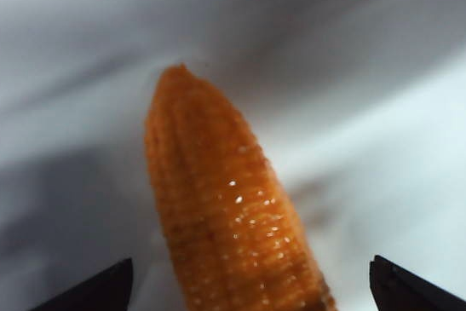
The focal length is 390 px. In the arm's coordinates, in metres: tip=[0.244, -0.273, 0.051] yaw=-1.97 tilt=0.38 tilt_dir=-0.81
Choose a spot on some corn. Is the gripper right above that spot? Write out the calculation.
Corn: pixel (242, 269)
Where the gripper would land: (252, 270)
Gap right in the image ≈ -0.004 m
Gap up in the image ≈ 0.003 m
Image right, in the arm's axes = (cos(yaw), sin(yaw)) = (cos(-1.97), sin(-1.97)) = (-0.389, -0.921)
Image up, in the arm's axes = (-sin(yaw), cos(yaw)) = (0.921, -0.389)
Move = gap right · image right + gap up · image up = -0.004 · (-0.389, -0.921) + 0.003 · (0.921, -0.389) = (0.004, 0.003) m
New position = tip + move = (0.244, -0.273) + (0.004, 0.003) = (0.248, -0.270) m
Length of the move = √(0.004² + 0.003²) = 0.005 m
Lined up (within 0.02 m)? 0.005 < 0.02, so yes
